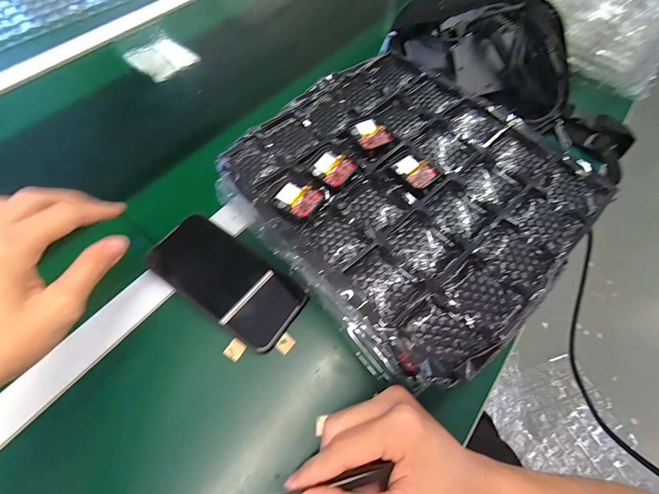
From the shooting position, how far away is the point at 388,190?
0.289 m

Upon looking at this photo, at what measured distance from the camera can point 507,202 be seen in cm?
28.5

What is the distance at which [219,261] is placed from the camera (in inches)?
12.78

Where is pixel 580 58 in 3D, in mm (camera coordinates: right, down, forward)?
(392, -295, 485)

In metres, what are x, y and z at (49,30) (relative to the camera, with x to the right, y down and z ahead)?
(-0.483, -0.374, 0.535)

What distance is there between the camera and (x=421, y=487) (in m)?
0.192

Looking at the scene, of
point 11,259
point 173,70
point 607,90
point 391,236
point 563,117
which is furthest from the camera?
point 173,70

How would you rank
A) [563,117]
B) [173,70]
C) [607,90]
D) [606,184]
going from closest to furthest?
[606,184] → [563,117] → [607,90] → [173,70]

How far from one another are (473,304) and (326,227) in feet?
0.432

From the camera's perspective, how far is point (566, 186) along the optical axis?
293 mm

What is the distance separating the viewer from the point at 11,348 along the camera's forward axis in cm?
18.0

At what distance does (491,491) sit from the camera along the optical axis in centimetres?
21.0

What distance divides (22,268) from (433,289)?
277 mm

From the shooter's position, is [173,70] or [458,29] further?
[173,70]

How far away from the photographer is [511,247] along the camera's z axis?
0.262m

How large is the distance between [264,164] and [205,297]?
0.140 meters

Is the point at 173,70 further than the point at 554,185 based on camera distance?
Yes

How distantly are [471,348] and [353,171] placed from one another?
174 millimetres

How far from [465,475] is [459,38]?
48.7 centimetres

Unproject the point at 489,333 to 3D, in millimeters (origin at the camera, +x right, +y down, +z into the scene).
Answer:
(118, 63, 228)

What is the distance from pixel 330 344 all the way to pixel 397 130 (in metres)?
0.224

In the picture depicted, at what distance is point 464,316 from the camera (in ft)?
0.760
